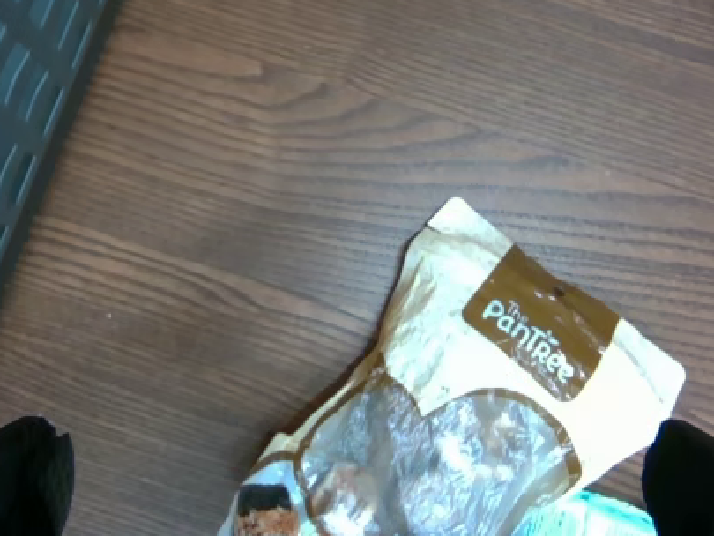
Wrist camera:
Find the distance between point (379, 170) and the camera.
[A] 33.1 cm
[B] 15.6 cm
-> A
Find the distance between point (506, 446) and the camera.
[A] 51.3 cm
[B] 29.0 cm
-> B
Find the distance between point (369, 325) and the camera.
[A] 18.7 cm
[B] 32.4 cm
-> B
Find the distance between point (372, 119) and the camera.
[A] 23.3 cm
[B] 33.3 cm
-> B
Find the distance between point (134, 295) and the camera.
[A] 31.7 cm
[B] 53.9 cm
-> A
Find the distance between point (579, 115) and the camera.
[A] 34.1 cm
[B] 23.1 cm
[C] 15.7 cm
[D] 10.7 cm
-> A
